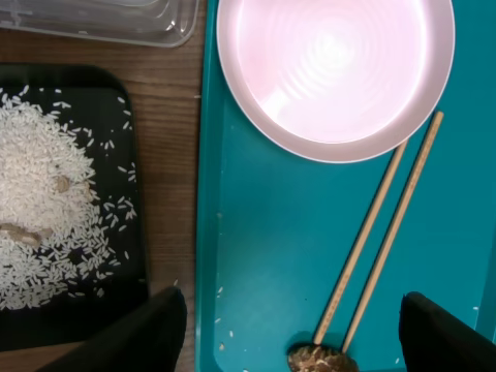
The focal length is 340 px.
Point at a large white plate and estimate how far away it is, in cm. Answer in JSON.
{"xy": [336, 63], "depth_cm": 26.9}
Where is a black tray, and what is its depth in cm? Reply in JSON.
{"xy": [7, 330], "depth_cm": 24.5}
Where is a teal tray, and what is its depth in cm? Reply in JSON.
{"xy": [283, 203], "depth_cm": 28.4}
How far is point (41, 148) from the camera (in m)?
0.238
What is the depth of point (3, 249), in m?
0.244
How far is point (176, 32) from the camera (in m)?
0.243
